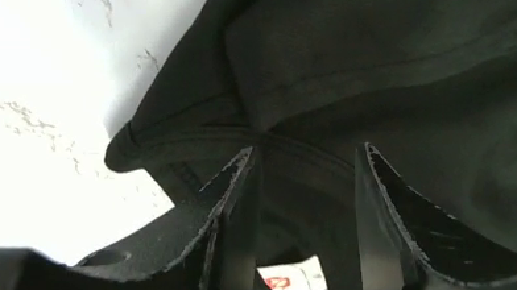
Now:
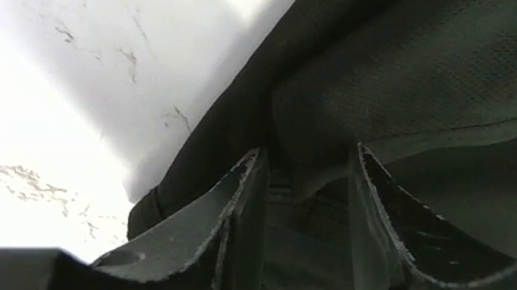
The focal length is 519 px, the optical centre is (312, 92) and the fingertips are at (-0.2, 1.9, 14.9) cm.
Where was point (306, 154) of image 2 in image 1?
[259, 92]
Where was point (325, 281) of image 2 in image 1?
[287, 222]
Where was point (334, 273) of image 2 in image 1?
[295, 214]
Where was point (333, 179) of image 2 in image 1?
[286, 117]
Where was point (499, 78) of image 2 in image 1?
[415, 15]
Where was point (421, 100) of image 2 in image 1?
[351, 38]
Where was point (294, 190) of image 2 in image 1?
[252, 128]
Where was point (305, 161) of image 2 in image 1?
[259, 98]
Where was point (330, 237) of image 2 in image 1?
[284, 171]
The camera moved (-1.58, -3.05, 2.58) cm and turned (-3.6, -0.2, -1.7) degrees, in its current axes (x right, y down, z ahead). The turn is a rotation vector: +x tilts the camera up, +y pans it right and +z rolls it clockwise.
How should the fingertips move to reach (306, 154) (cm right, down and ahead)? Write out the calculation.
Same point in image 1: (259, 92)
Lens distortion: small
With the camera's turn undone = (259, 92) rotated by (3.6, 0.2, 1.7) degrees = (261, 58)
Parallax in y = 58 - 154 = -96 px
Pixels from centre = 58 - 92 = -34 px
Depth = (focal length × move down - pixels from centre × move ahead) / parallax = (519 × (-3.05) - (-34) × 2.58) / (-96) = (-1582.95 - (-87.72)) / (-96) = -1495.23 / (-96) = 15.6 cm
Right of the camera = (x - centre x) × depth / focal length = (306 - 312) × 15.6 / 519 = -0.2 cm
Down from the camera = (y - centre y) × depth / focal length = (154 - 92) × 15.6 / 519 = 1.9 cm
From the fingertips = (right, down, depth) - fingertips = (-0.2, 1.9, 15.6) - (-0.2, 1.9, 14.9) = (0.0, 0.0, 0.7) cm
Is that point where the fingertips would close? yes
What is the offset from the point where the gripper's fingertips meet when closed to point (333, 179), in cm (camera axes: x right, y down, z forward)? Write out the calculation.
Same point in image 1: (286, 117)
Lens distortion: small
With the camera's turn undone = (286, 117) rotated by (3.6, 0.2, 1.7) degrees = (288, 84)
Parallax in y = 84 - 179 = -95 px
Pixels from centre = 84 - 92 = -8 px
Depth = (focal length × move down - pixels from centre × move ahead) / parallax = (519 × (-3.05) - (-8) × 2.58) / (-95) = (-1582.95 - (-20.64)) / (-95) = -1562.31 / (-95) = 16.4 cm
Right of the camera = (x - centre x) × depth / focal length = (333 - 312) × 16.4 / 519 = 0.7 cm
Down from the camera = (y - centre y) × depth / focal length = (179 - 92) × 16.4 / 519 = 2.7 cm
From the fingertips = (right, down, depth) - fingertips = (0.7, 2.7, 16.4) - (-0.2, 1.9, 14.9) = (0.9, 0.8, 1.5) cm
Is that point where the fingertips would close? maybe
